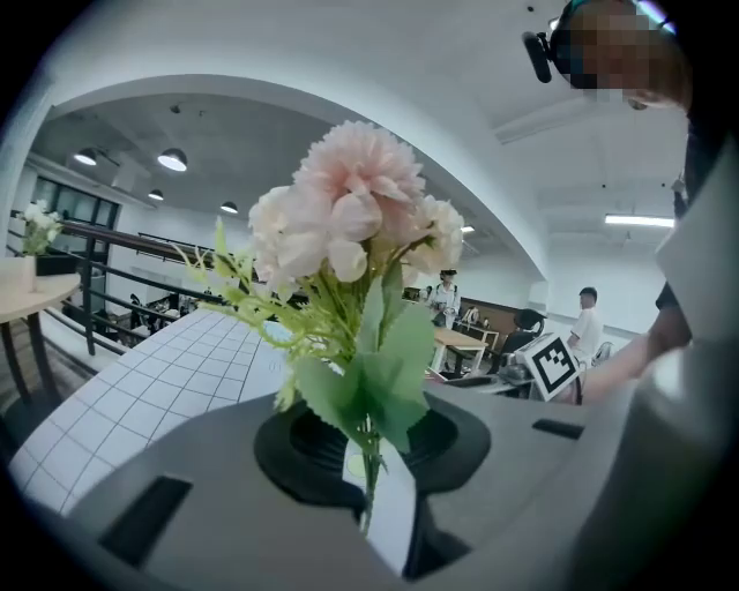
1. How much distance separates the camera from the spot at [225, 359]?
36.7 cm
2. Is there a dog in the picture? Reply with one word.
No
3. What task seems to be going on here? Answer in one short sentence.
A hand-held gripper seems to be picking up or placing a bunch of flowers.
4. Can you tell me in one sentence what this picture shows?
A wide-angle view from a gripper shows a bunch of pale pink and white flowers with green leaves up close, with tables, black railings and people in a bright indoor room behind.
